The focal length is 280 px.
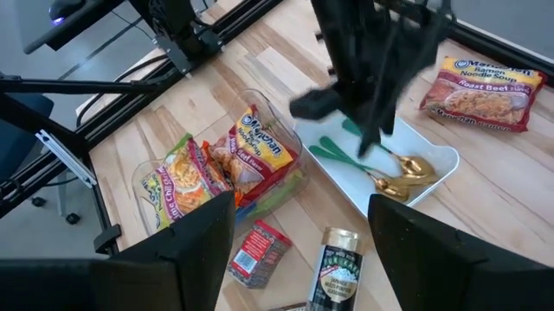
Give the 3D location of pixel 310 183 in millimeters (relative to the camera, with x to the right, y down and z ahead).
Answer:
(55, 45, 470)

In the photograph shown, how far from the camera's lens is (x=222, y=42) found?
686 mm

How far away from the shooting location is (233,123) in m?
0.578

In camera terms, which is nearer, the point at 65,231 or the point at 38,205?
the point at 65,231

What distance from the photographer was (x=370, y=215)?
103 millimetres

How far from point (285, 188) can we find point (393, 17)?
0.891 feet

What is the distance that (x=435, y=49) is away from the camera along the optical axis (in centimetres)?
24.9

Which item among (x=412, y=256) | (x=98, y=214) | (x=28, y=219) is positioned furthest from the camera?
(x=28, y=219)

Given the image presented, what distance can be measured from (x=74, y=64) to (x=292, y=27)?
2.754 meters

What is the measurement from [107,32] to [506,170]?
10.509 ft

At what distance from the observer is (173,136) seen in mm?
614

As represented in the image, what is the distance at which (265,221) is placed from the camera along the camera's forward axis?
46.3cm

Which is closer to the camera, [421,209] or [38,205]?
[421,209]

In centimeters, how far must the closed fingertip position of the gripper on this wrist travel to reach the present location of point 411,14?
23.6

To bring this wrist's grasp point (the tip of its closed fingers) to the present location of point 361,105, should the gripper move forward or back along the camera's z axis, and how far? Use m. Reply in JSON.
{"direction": "forward", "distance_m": 0.189}

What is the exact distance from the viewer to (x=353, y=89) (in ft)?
0.960

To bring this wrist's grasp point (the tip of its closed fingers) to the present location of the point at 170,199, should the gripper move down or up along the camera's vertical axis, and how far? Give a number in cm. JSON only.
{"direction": "down", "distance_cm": 4.1}

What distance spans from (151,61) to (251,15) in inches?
11.68

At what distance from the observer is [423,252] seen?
72mm

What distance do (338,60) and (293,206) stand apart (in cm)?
25.2

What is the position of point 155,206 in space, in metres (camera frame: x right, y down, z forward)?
(-0.173, 0.071, 0.399)

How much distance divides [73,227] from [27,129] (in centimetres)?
142.9

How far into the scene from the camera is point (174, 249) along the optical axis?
6.3cm

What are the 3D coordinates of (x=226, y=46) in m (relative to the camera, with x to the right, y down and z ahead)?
(-0.126, -0.274, 0.697)

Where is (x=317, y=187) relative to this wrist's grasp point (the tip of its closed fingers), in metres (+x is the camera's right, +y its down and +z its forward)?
(0.055, 0.033, 0.353)

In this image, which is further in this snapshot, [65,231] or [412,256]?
[65,231]

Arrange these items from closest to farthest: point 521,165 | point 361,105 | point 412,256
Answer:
1. point 412,256
2. point 361,105
3. point 521,165
